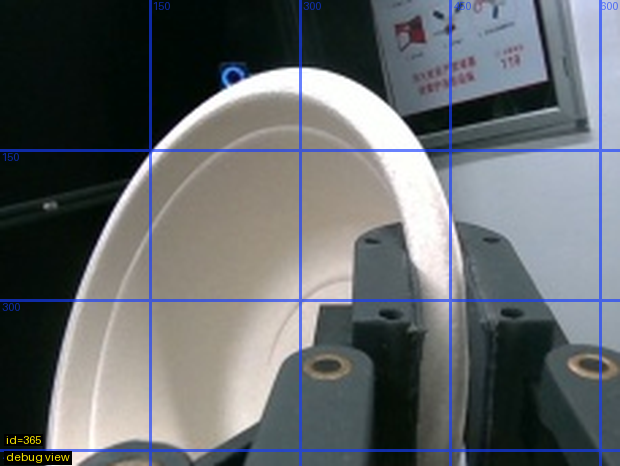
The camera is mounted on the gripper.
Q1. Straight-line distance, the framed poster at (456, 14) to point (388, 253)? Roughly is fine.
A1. The distance is about 1.6 metres.

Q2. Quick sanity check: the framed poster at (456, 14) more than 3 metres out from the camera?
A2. No

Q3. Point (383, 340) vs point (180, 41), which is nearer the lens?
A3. The nearer one is point (383, 340).

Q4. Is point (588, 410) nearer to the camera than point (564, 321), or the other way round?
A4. Point (588, 410), by the look of it.

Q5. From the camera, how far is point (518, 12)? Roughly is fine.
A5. Depth: 1.4 metres.

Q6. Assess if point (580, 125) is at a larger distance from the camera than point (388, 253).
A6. Yes

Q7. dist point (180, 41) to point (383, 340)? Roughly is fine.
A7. Somewhere around 1.5 metres.

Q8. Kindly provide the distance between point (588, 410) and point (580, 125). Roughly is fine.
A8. They're about 1.5 metres apart.

